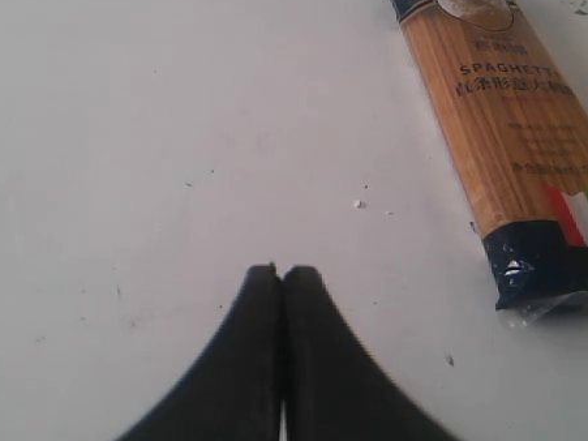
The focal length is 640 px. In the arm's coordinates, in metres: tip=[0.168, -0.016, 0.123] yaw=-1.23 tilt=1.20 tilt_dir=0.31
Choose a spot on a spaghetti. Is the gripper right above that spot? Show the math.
Spaghetti: at (523, 144)
Going straight down, the gripper lands: below the picture
Offset right in the picture ≈ 0.145 m
Offset up in the picture ≈ 0.195 m
Picture right, in the arm's axes = (cos(yaw), sin(yaw)) = (cos(-1.23), sin(-1.23)) = (0.334, -0.942)
Picture up, in the arm's axes = (-sin(yaw), cos(yaw)) = (0.942, 0.334)
Move = offset right × picture right + offset up × picture up = 0.145 × (0.334, -0.942) + 0.195 × (0.942, 0.334) = (0.232, -0.071) m
New position = tip + move = (0.168, -0.016) + (0.232, -0.071) = (0.400, -0.087) m
Length of the move = √(0.232² + (-0.071)²) = 0.243 m
Lined up (within 0.02 m)? 0.243 ≥ 0.02, so no
